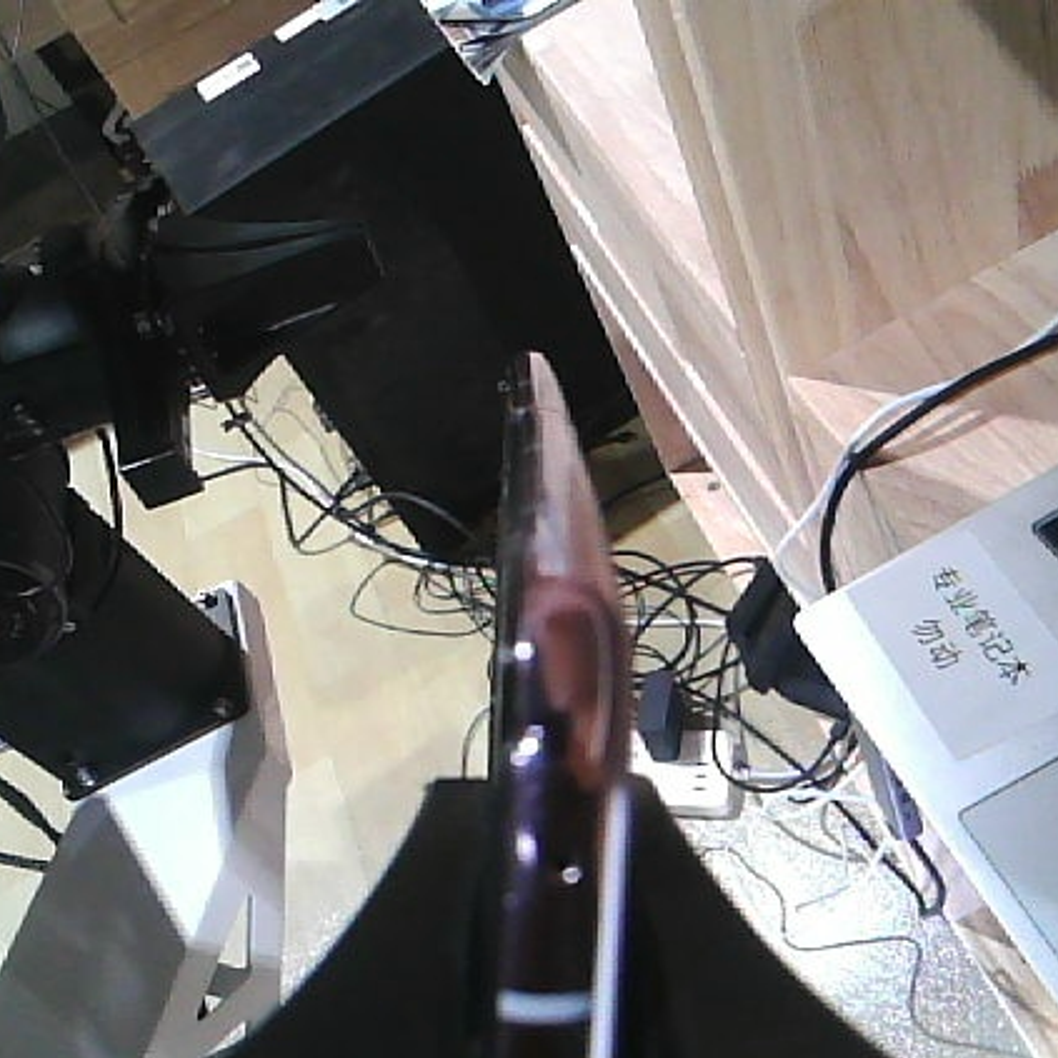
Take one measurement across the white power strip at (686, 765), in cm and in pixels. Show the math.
True size ≈ 8.8 cm
Opposite edges: (686, 731), (686, 816)
Size in the image = 816 − 731 = 85 px
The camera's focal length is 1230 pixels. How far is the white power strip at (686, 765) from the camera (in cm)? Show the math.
Depth = focal length × true size ÷ size in the image = 1230 × 8.8 ÷ 85 = 127.3 cm
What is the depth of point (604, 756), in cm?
9.7
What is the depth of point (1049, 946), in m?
0.36
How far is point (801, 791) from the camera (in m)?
1.24
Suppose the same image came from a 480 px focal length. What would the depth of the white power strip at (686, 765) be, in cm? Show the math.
Depth = focal length × true size ÷ size in the image = 480 × 8.8 ÷ 85 = 49.7 cm
